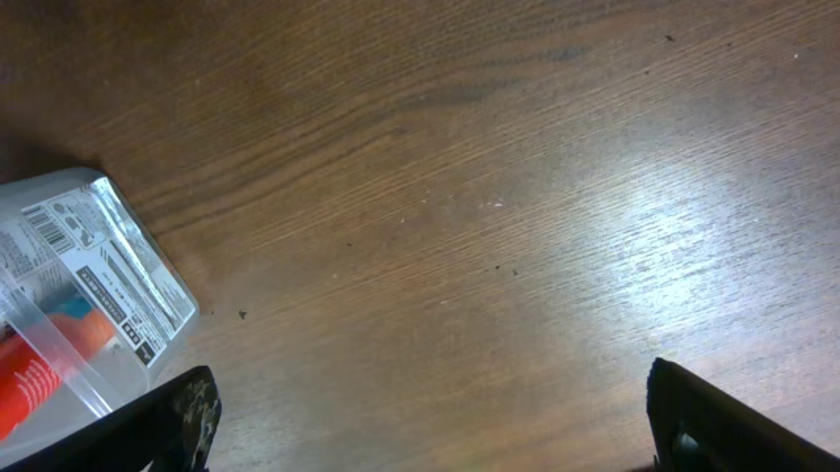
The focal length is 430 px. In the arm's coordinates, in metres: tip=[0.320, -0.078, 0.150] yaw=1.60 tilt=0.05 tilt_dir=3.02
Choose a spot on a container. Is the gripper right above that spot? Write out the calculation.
Container: at (88, 275)
Spot straight below the gripper: (415, 192)
Gap right in the image: about -0.151 m
Gap up in the image: about -0.023 m
Image right, in the arm's axes = (cos(yaw), sin(yaw)) = (cos(1.60), sin(1.60)) = (-0.029, 1.000)
Image up, in the arm's axes = (-sin(yaw), cos(yaw)) = (-1.000, -0.029)
Move = gap right * image right + gap up * image up = -0.151 * (-0.029, 1.000) + (-0.023) * (-1.000, -0.029) = (0.027, -0.150) m
New position = tip + move = (0.320, -0.078) + (0.027, -0.150) = (0.347, -0.228) m
Length of the move = sqrt(0.027^2 + (-0.150)^2) = 0.152 m
Lined up (within 0.02 m)? 0.152 >= 0.02, so no
